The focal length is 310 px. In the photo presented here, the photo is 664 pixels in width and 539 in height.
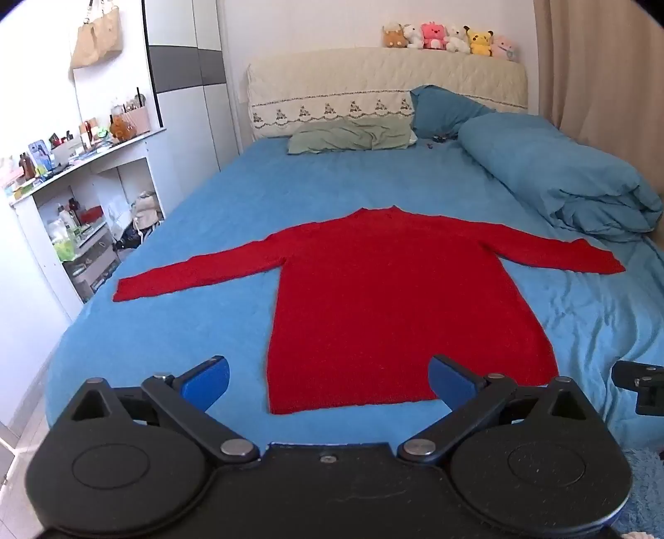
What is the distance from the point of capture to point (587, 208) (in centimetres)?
54.5

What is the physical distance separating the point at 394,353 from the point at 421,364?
0.041 metres

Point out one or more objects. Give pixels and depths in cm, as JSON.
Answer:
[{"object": "blue bed sheet", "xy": [174, 332], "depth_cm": 49.4}, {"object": "red long-sleeved knit sweater", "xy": [386, 299], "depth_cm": 49.8}, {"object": "headboard", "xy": [374, 79], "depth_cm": 149.4}, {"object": "green pillow", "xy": [349, 135], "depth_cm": 138.5}, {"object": "rolled blue duvet", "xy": [560, 178], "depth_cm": 57.0}]

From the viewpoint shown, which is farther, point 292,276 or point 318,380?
point 292,276

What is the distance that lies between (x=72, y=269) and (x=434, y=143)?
5.971 feet

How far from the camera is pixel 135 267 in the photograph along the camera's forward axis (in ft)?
2.259

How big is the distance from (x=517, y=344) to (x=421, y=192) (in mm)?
637

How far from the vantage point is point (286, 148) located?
1545mm

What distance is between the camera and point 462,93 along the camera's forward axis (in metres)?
1.413

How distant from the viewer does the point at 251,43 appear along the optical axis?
1.545 m

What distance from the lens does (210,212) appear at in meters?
0.920

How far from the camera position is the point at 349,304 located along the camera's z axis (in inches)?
19.70

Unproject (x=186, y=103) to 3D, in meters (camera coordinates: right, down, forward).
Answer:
(-0.744, -0.968, 1.280)

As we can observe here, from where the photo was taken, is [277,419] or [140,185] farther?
[140,185]

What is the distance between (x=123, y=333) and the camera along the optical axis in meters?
0.499

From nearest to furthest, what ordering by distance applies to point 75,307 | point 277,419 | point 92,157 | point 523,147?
point 277,419
point 523,147
point 92,157
point 75,307

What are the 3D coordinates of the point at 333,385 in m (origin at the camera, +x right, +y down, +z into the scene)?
(0.007, 0.123, 0.380)

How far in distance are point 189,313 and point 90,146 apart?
1.299 meters
